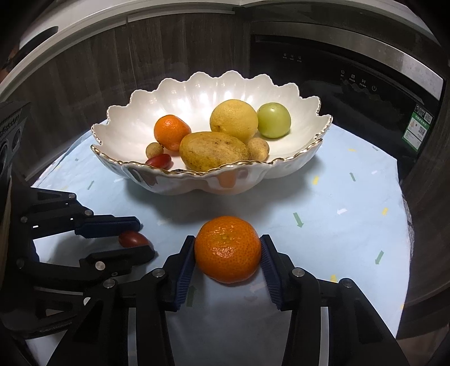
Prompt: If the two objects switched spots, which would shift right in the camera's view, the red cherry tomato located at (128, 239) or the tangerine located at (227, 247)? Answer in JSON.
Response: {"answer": "the red cherry tomato"}

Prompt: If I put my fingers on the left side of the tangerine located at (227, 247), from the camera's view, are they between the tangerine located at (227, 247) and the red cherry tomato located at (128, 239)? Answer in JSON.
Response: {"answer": "yes"}

